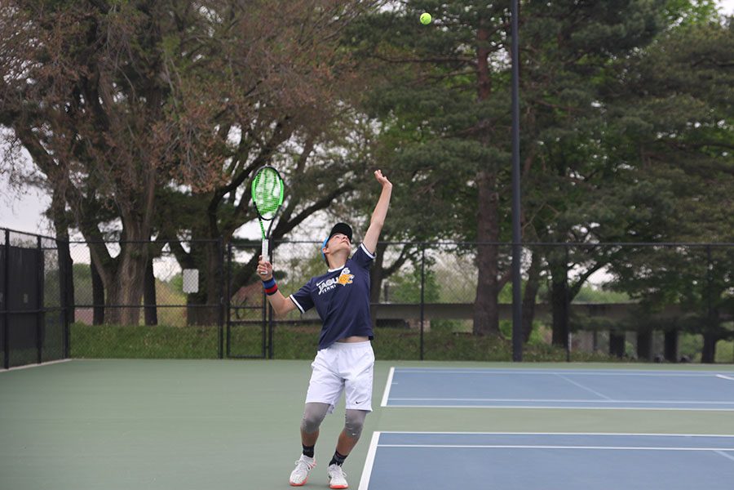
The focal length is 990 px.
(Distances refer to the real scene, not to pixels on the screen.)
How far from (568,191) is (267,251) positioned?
873 inches

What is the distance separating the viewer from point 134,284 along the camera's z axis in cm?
2600

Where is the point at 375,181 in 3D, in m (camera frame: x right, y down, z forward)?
(0.23, -1.69, 26.33)

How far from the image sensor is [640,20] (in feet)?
79.6

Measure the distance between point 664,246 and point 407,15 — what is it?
9040 mm

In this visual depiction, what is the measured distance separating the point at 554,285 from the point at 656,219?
13.1 ft

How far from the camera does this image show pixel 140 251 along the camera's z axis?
25625mm

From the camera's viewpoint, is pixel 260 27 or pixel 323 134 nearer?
pixel 260 27

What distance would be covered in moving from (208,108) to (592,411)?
13580mm

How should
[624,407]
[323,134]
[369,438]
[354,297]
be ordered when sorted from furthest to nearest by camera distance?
1. [323,134]
2. [624,407]
3. [369,438]
4. [354,297]

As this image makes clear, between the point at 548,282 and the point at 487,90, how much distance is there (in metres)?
5.82

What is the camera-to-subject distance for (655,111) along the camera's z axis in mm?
25531

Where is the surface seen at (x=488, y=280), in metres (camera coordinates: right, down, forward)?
(3.11, 0.90, 25.12)

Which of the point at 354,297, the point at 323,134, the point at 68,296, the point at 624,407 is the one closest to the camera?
the point at 354,297

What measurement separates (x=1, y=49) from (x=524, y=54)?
13.8 metres

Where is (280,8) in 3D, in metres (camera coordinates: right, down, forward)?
(-2.16, -5.93, 24.75)

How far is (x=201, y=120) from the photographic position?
22531 mm

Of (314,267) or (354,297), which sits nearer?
(354,297)

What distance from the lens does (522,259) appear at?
25.0m

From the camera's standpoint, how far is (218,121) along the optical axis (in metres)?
25.6

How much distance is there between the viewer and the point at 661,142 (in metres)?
29.2

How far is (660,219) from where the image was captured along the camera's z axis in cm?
2622

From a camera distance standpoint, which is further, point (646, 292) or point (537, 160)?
point (537, 160)
